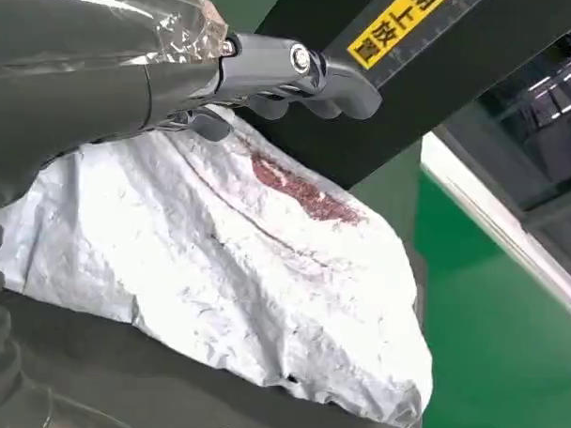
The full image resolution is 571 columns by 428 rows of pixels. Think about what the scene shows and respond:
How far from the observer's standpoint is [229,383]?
9.24 inches

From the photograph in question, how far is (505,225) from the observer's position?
245.6 centimetres

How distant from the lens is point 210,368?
232mm

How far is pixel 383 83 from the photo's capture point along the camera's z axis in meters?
0.294
